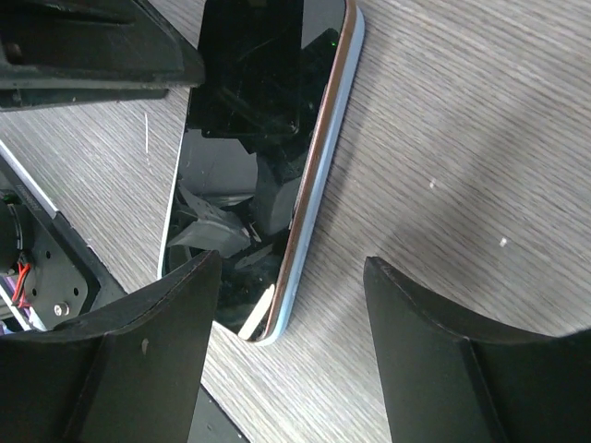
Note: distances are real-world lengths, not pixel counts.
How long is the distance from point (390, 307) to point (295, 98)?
0.09m

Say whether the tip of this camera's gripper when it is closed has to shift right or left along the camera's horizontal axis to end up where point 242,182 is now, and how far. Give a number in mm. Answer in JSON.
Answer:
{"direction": "left", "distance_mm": 23}

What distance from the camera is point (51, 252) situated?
0.865ft

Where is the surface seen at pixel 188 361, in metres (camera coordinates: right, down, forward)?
(-0.033, 0.043, 0.110)

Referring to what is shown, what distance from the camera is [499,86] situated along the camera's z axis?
0.431 ft

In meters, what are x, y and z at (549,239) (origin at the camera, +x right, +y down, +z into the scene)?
(0.091, 0.007, 0.128)

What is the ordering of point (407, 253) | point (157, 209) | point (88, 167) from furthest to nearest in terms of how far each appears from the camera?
1. point (88, 167)
2. point (157, 209)
3. point (407, 253)

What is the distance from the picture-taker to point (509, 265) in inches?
5.32

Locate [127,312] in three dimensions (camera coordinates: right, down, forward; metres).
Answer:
(-0.039, 0.021, 0.084)

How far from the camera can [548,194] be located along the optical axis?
5.01 inches

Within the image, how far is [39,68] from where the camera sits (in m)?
0.12

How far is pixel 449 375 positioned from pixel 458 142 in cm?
9.9

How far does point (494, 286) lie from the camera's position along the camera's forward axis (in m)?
0.14

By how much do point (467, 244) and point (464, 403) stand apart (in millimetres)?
90

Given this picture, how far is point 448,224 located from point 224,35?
12.9 centimetres

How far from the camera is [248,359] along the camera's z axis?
0.20m

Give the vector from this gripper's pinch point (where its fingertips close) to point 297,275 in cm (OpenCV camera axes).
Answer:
(0.3, 0.8, 2.1)

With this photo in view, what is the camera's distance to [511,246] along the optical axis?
0.441 feet

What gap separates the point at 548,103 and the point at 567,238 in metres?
0.05

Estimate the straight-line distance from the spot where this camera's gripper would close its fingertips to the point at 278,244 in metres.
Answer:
0.02

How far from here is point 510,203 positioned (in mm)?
133

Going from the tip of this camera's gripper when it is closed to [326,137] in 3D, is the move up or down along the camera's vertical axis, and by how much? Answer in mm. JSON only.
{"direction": "up", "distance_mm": 53}

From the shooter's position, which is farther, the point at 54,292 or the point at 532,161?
the point at 54,292

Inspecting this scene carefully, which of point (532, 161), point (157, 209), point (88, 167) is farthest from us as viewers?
point (88, 167)

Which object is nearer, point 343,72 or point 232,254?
point 343,72

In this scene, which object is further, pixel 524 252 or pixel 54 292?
pixel 54 292

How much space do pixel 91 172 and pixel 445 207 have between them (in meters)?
0.23
